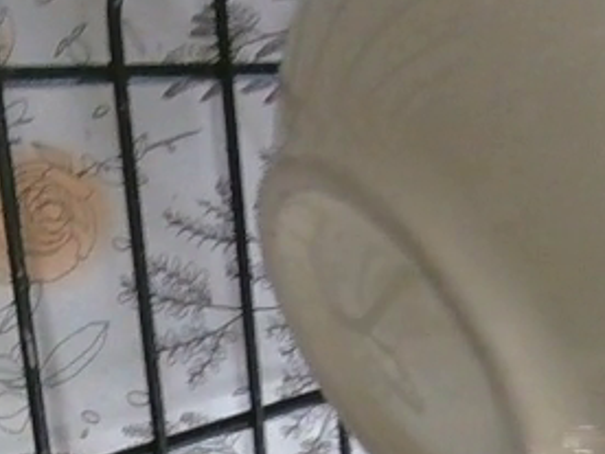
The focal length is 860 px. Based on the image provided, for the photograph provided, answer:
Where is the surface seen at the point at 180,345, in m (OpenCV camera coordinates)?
(-0.030, 0.029, 0.206)

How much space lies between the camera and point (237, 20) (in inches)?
8.47

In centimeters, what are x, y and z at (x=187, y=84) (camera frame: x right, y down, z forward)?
(-2.8, -3.3, 20.6)

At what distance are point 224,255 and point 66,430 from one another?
2.29 inches

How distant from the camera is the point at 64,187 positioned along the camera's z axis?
0.187 m

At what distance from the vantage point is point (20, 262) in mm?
178

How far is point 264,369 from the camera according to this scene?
0.726ft

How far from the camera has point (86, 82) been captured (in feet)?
0.623

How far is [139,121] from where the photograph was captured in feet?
0.651

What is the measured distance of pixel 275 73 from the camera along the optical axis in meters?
0.222

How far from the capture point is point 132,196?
197 millimetres

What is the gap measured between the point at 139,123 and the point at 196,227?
2.8cm

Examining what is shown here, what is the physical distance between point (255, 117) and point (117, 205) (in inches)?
1.75

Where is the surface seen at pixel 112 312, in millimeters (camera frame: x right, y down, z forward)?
(-44, 20, 194)

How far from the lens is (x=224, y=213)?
0.699 feet
